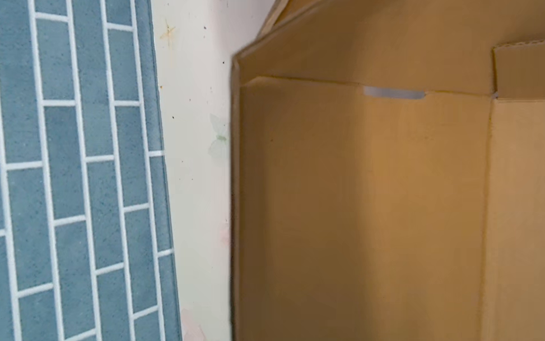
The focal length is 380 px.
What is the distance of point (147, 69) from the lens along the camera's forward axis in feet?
1.594

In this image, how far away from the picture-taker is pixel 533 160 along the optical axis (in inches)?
7.51

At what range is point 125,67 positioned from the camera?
0.463m

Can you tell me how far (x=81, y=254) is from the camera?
423mm

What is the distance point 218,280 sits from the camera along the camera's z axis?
406 mm

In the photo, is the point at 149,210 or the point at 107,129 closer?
the point at 107,129

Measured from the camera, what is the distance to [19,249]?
377mm

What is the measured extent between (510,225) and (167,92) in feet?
1.193

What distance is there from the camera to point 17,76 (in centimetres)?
37.4

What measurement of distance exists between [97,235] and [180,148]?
0.457 ft

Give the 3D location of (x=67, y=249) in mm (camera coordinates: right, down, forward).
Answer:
(-235, 83, 412)

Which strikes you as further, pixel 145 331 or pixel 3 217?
pixel 145 331

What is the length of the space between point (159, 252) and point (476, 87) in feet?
1.380

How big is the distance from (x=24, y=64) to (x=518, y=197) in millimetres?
446

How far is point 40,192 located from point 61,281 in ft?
0.315

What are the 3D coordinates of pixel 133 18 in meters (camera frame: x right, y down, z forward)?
(-0.187, -0.188, 0.473)

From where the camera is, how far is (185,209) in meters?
0.441

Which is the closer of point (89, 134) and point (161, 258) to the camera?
point (89, 134)

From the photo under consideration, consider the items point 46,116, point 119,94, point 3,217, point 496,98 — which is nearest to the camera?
point 496,98

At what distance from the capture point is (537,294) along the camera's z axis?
196mm

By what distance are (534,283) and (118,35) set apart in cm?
46.5

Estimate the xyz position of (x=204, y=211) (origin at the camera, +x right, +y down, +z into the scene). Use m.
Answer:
(-0.078, 0.042, 0.413)

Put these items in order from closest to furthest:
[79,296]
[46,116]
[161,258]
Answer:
1. [46,116]
2. [79,296]
3. [161,258]
